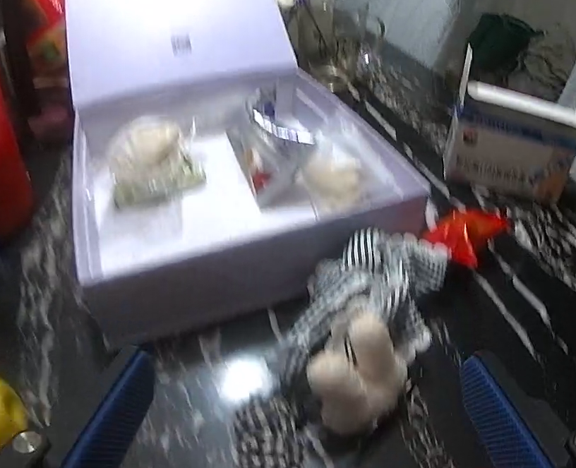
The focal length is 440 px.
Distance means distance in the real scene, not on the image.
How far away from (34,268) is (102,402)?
25.1cm

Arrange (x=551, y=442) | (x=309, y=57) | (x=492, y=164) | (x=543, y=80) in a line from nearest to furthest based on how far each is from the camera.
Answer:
(x=551, y=442)
(x=492, y=164)
(x=309, y=57)
(x=543, y=80)

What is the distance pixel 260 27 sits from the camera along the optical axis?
41.2cm

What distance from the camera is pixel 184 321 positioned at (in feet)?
0.827

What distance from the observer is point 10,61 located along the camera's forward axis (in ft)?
1.107

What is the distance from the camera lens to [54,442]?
0.229ft

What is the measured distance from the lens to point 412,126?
457 mm

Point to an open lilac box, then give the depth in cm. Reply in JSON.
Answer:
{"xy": [235, 207], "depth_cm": 33.8}

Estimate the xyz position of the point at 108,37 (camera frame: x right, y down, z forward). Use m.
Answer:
(-0.177, -0.190, 0.367)

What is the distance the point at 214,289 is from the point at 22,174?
21.5 cm

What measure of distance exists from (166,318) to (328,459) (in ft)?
0.397

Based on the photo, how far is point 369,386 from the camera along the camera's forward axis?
18.9cm

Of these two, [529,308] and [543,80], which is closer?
[529,308]

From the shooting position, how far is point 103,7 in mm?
369

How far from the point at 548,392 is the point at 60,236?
1.209ft

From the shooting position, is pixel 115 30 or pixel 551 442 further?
pixel 115 30

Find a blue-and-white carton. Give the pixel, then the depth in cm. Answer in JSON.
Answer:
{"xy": [511, 144], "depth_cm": 33.8}

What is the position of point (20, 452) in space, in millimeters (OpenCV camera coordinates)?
(-52, 42, 64)

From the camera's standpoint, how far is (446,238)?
0.284 meters

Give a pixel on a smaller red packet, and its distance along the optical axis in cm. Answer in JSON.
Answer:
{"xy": [461, 234], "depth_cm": 27.8}
